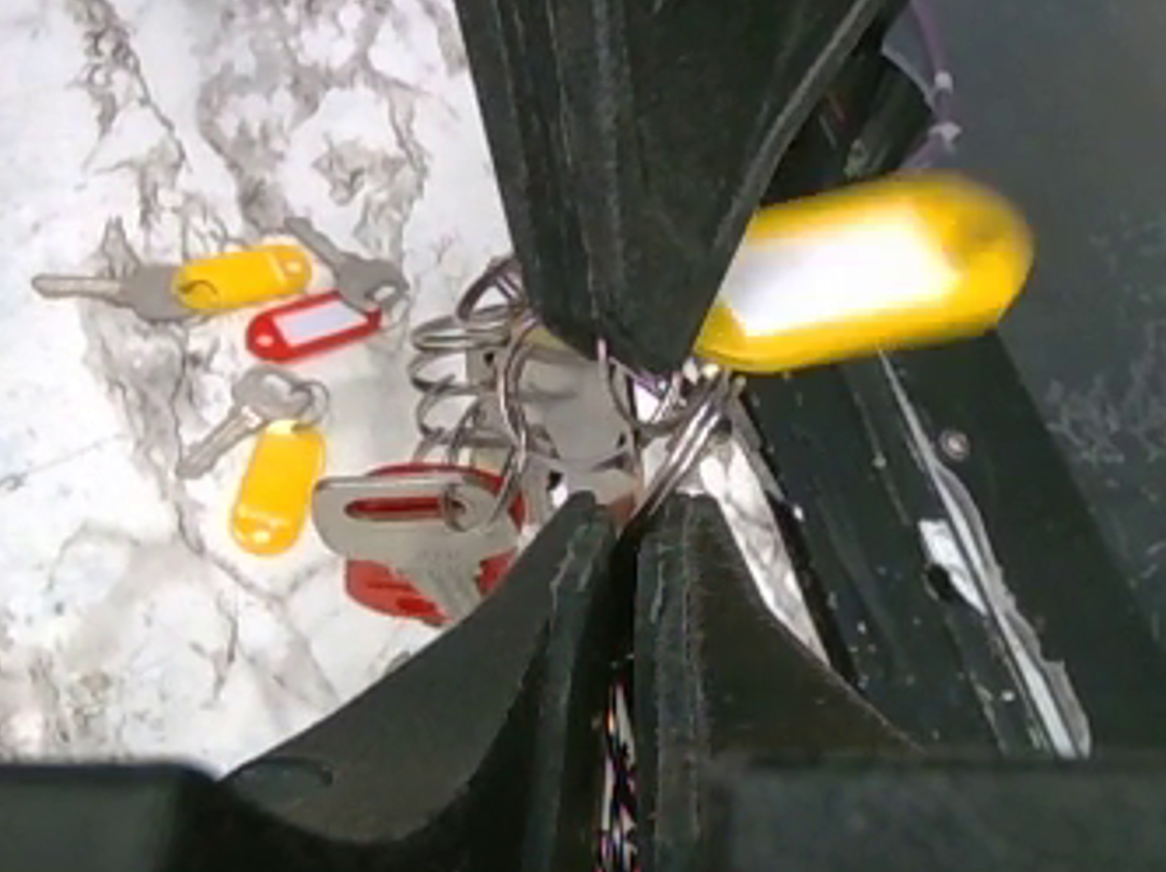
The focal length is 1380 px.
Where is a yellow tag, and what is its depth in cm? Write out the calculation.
Location: (250, 274)
Edges: (178, 291), (312, 265)
Size in the image = sqrt((312 - 178)^2 + (291 - 265)^2) = 136 px
True size: about 4.7 cm
Distance = focal length * true size / size in the image = 1380 * 4.7 / 136 = 47.7 cm
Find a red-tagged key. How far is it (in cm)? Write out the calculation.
Location: (306, 327)
Edges: (251, 346), (357, 311)
Size in the image = sqrt((357 - 251)^2 + (346 - 311)^2) = 112 px
True size: about 3.9 cm
Distance = focal length * true size / size in the image = 1380 * 3.9 / 112 = 48.1 cm
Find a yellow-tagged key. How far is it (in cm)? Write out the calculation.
Location: (912, 257)
Edges: (846, 192), (875, 350)
Size in the image = sqrt((875 - 846)^2 + (350 - 192)^2) = 161 px
True size: about 1.9 cm
Distance = focal length * true size / size in the image = 1380 * 1.9 / 161 = 16.3 cm
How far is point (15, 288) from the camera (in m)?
0.460
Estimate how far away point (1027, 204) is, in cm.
63.2
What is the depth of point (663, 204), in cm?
14.0
